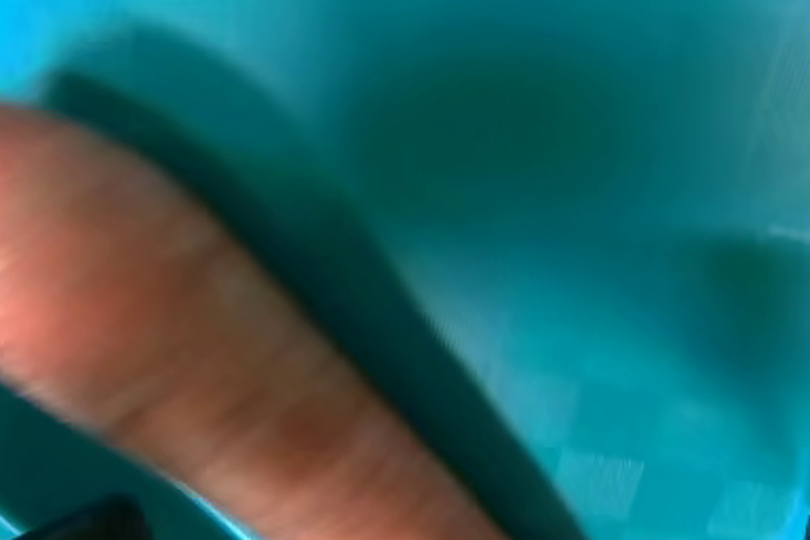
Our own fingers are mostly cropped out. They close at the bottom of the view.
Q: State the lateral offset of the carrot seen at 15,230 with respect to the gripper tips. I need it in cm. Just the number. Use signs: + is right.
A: -4.7
